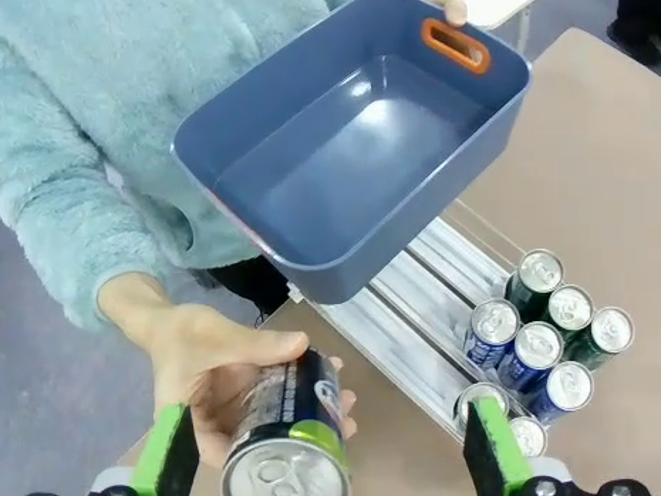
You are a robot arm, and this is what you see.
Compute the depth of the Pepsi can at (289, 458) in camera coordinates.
18.4 centimeters
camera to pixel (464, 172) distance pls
42.9 centimeters
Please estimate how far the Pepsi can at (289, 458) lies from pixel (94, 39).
41.7 centimeters
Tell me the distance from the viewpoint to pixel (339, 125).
53.3 centimeters
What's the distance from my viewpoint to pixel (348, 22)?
50.1 centimeters
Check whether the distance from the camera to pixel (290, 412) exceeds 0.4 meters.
no
